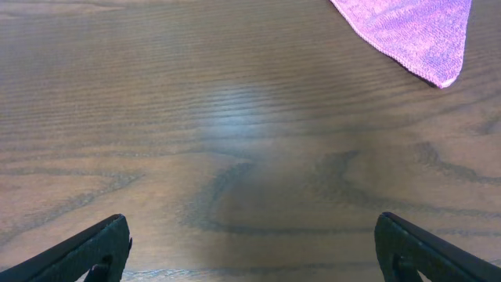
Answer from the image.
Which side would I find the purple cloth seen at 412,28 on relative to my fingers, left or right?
The purple cloth seen at 412,28? right.
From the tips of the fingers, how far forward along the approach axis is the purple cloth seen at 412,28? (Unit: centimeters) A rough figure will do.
That'd be 18 centimeters.
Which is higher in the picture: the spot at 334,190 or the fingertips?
The spot at 334,190 is higher in the picture.
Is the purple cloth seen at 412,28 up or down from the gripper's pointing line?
The gripper should go up.
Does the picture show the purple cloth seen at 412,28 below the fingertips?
No.
